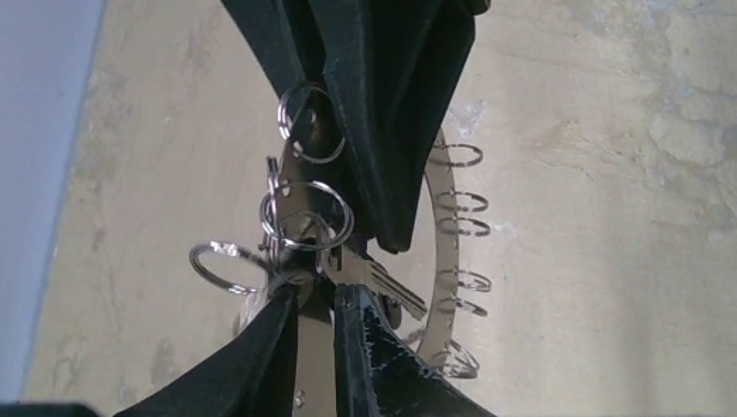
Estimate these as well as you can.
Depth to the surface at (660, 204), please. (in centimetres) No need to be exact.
~35 cm.

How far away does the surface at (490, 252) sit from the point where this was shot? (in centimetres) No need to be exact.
~39 cm.

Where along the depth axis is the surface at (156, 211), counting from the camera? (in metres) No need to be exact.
~0.56 m.

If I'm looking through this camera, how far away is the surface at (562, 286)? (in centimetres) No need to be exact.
~36 cm.

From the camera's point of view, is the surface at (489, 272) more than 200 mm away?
Yes.

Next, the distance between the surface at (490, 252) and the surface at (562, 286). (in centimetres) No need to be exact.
~5 cm.

